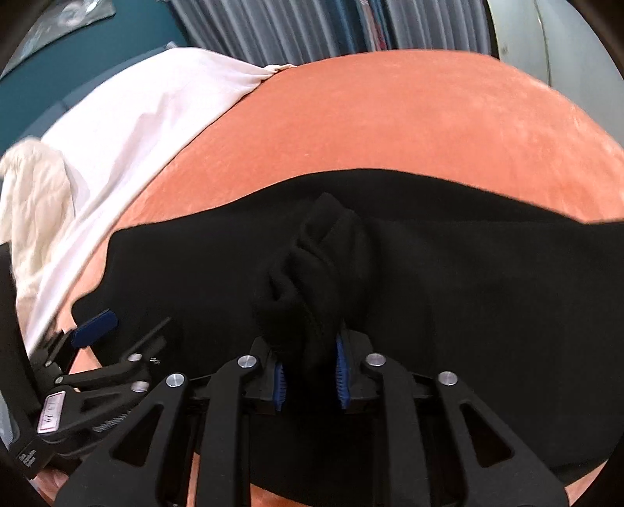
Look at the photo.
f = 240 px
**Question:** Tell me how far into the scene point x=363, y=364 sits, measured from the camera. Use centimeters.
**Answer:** 7.9

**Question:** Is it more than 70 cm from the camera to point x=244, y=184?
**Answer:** no

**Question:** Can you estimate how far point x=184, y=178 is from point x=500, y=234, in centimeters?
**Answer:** 47.4

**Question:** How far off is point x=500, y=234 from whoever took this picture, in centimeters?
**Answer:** 13.2

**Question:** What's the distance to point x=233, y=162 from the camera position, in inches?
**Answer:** 14.0

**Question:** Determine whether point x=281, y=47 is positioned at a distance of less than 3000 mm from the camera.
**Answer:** yes

